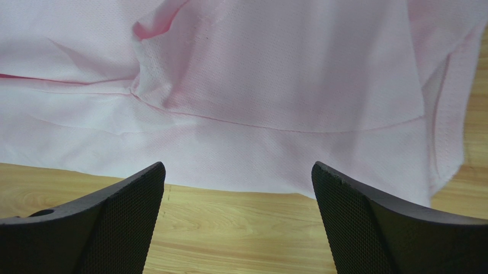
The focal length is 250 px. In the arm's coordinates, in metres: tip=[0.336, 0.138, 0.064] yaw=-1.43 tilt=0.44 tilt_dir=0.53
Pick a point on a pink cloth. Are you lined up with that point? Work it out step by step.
Pink cloth: at (238, 90)
Spot straight below the gripper: (251, 129)
Error right in the picture: about -0.010 m
Error up in the picture: about 0.031 m
Picture right, in the arm's axes = (cos(yaw), sin(yaw)) = (cos(-1.43), sin(-1.43)) = (0.140, -0.990)
Picture up, in the arm's axes = (-sin(yaw), cos(yaw)) = (0.990, 0.140)
Move = error right * picture right + error up * picture up = -0.010 * (0.140, -0.990) + 0.031 * (0.990, 0.140) = (0.029, 0.014) m
Target = tip + move = (0.336, 0.138) + (0.029, 0.014) = (0.365, 0.152) m
Length of the move = sqrt(0.029^2 + 0.014^2) = 0.032 m
Lined up (within 0.02 m)? 0.032 >= 0.02, so no
